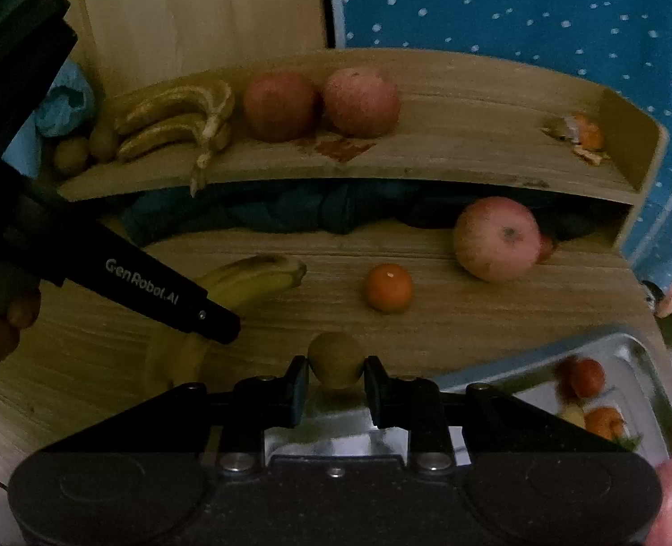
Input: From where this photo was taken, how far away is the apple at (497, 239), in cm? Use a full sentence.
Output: From where the picture was taken, the apple at (497, 239) is about 20.3 centimeters away.
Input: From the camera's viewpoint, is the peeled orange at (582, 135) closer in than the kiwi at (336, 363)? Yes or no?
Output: no
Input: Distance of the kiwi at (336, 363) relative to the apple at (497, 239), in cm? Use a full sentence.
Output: A string stretched from the apple at (497, 239) to the kiwi at (336, 363) would measure 13.9 centimeters.
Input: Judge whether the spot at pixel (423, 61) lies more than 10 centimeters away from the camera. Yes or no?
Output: yes
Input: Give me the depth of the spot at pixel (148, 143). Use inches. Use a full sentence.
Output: In camera coordinates, the spot at pixel (148, 143) has a depth of 11.6 inches.
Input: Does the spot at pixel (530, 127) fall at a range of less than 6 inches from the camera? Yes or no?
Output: no
